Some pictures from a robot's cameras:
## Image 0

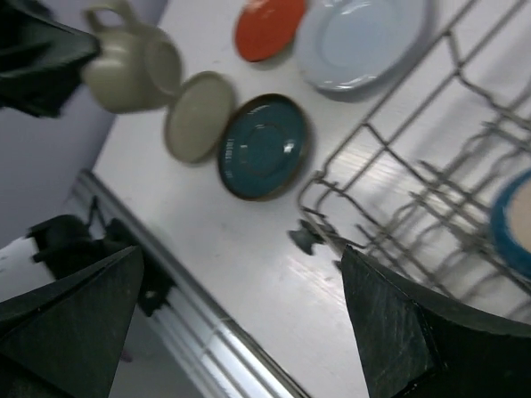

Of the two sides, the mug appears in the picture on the left.
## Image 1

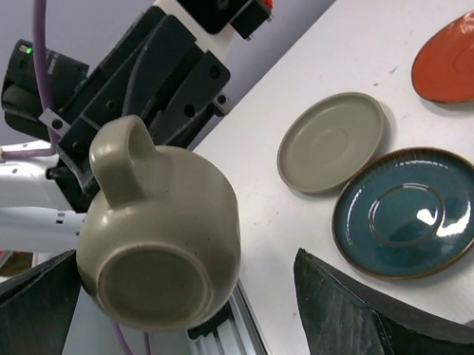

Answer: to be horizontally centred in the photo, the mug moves right.
